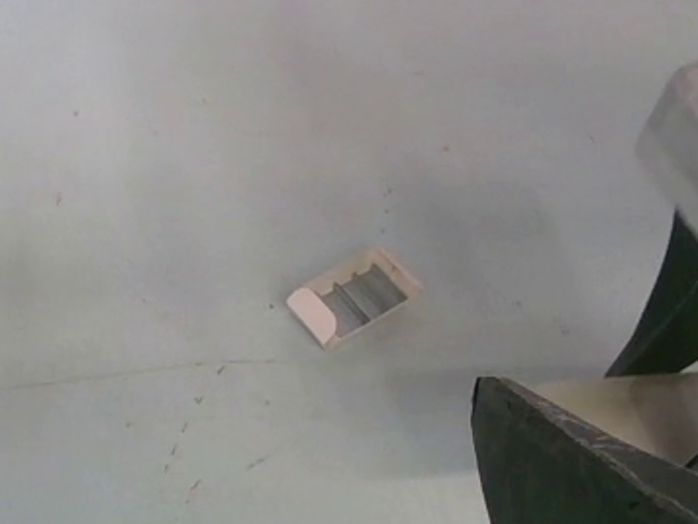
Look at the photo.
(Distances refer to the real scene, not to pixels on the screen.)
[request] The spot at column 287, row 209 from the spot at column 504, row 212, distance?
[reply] 12.5 cm
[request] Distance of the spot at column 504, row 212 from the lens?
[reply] 49.0 cm
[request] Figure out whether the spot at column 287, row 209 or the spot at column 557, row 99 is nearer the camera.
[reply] The spot at column 287, row 209
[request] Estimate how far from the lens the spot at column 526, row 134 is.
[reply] 54.4 cm
